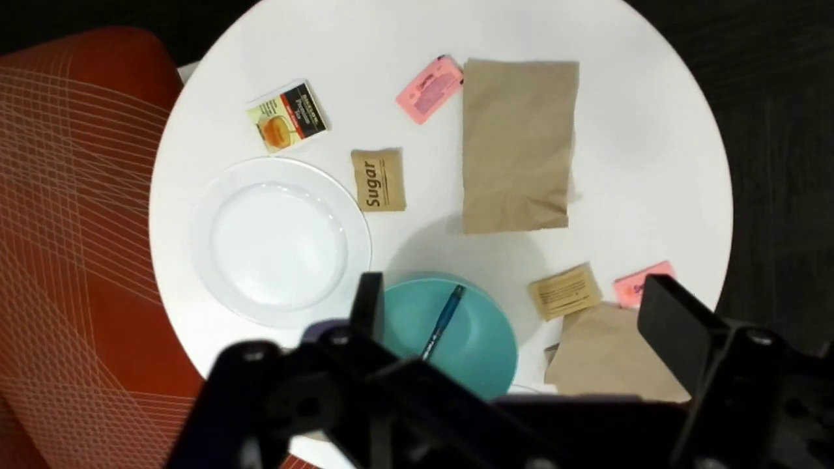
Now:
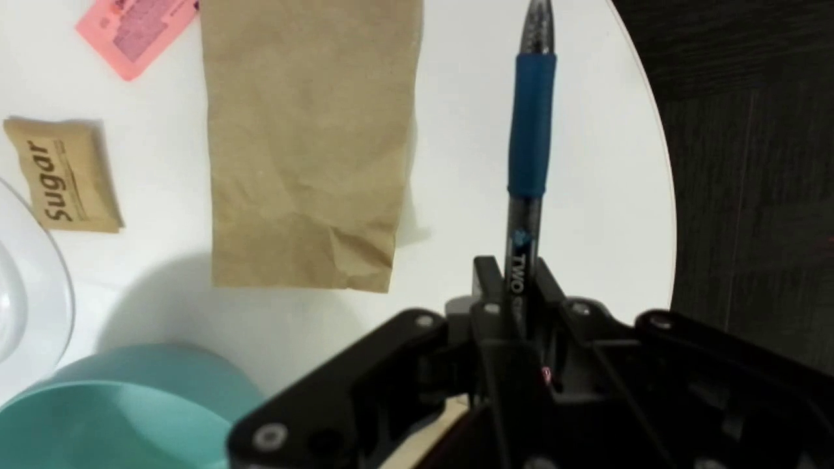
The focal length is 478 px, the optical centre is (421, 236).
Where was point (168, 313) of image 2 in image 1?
[425, 260]
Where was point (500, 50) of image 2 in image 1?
[620, 88]
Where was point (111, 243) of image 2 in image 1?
[399, 217]
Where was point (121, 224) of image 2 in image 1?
[405, 205]
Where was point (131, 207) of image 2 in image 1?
[412, 195]
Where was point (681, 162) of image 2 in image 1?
hidden
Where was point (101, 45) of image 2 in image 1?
[408, 107]
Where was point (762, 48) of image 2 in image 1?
[769, 64]
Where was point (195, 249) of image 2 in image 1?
[447, 217]
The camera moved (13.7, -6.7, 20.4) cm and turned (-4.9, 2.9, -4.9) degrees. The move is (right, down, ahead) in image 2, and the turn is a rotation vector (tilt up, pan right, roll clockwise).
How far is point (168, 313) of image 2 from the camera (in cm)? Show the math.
In image 1: (425, 260)
Lens distortion: small
Without the rotation = (425, 260) rotated by (4.9, -2.9, 4.9) degrees = (400, 218)
Shift in x = 400 - 168 = 232 px
Pixels from centre = 400 - 421 = -21 px
Depth = (focal length * move right - pixels from centre * move ahead) / shift = (478 * 13.7 - (-21) * 20.4) / 232 = (6548.6 - (-428.4)) / 232 = 6977 / 232 = 30.1 cm
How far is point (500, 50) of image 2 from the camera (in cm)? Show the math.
In image 1: (620, 88)
Lens distortion: small
Without the rotation = (620, 88) rotated by (4.9, -2.9, 4.9) degrees = (611, 62)
Shift in x = 611 - 500 = 111 px
Pixels from centre = 611 - 421 = 190 px
Depth = (focal length * move right - pixels from centre * move ahead) / shift = (478 * 13.7 - 190 * 20.4) / 111 = (6548.6 - 3876) / 111 = 2672.6 / 111 = 24.1 cm
